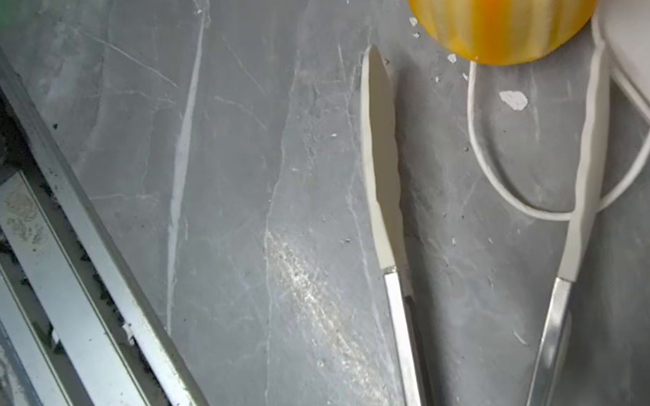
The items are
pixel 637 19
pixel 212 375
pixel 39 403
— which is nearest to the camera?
pixel 637 19

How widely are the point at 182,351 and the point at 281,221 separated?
7.1cm

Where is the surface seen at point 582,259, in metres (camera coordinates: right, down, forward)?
(0.109, 0.023, 0.184)

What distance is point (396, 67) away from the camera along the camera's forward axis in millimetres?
230

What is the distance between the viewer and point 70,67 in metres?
0.302

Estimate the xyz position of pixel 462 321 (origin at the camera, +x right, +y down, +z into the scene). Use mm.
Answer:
(60, 49, 201)

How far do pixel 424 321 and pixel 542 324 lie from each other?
51mm

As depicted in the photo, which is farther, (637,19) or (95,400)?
(95,400)

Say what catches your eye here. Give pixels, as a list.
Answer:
- cord handle (496, 185)

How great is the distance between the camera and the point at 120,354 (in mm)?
262

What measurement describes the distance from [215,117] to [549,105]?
0.166 m

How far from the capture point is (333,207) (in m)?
0.233

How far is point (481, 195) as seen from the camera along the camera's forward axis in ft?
0.673

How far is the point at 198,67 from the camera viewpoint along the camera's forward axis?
273mm

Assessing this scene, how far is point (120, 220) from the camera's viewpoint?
27.6 cm

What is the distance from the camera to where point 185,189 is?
10.40 inches

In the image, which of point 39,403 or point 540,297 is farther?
point 39,403

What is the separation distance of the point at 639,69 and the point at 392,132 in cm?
11.6
